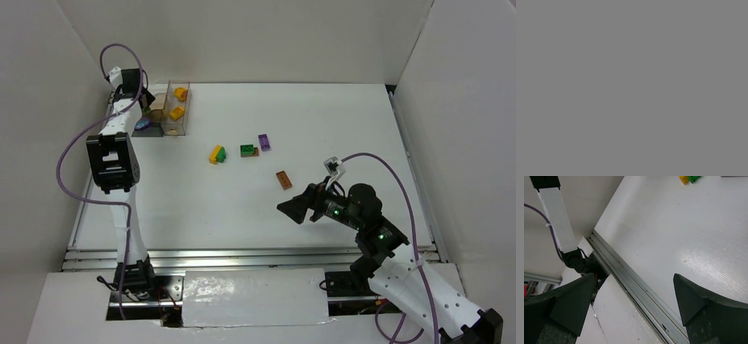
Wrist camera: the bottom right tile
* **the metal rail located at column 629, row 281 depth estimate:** 43 cm
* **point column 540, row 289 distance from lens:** 103 cm
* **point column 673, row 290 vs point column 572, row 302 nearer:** point column 572, row 302
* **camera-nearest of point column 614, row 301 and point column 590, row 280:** point column 590, row 280
